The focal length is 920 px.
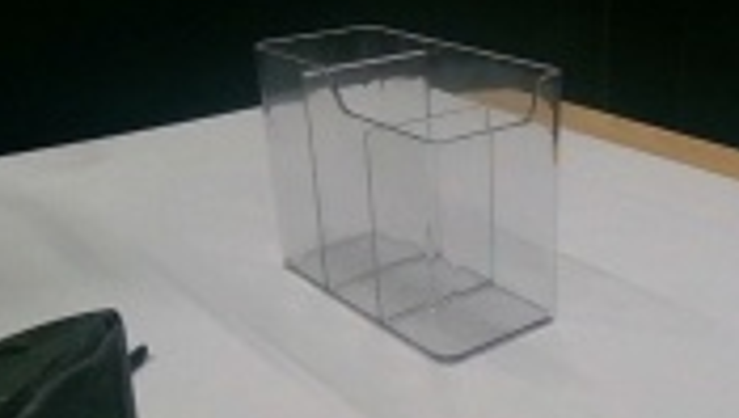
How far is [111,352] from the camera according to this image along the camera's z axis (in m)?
0.081

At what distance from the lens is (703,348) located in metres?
0.337

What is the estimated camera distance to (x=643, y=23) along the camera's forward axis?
1615 mm

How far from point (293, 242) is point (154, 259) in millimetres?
74

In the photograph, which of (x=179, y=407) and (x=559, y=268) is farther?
(x=559, y=268)

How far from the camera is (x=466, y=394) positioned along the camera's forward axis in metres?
0.319

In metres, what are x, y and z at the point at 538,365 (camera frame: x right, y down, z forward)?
(0.064, 0.058, 0.335)

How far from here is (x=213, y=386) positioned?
33.8cm

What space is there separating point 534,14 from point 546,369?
1135 millimetres

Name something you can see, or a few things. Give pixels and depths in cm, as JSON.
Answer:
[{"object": "organizer", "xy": [415, 183], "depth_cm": 32.1}]

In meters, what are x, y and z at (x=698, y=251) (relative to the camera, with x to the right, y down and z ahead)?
(0.157, 0.020, 0.419)

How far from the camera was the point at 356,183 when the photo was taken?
1.162 feet

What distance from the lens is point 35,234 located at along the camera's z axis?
486mm

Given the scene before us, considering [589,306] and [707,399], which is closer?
[707,399]

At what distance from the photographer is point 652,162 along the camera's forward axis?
54.6 cm

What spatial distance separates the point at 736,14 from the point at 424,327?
55.96 inches

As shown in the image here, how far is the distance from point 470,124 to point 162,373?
151mm

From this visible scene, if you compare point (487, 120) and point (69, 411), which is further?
point (487, 120)
